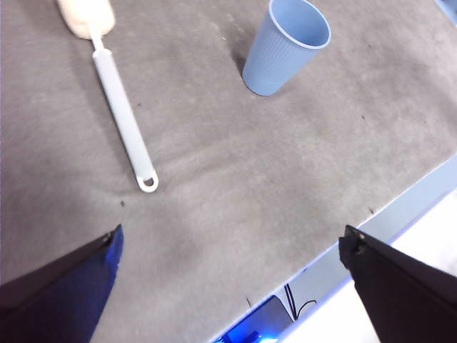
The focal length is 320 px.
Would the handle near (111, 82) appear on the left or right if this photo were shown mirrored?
right

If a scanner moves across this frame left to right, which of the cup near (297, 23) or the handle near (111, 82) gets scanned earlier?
the handle

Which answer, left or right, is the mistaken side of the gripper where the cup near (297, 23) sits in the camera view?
left

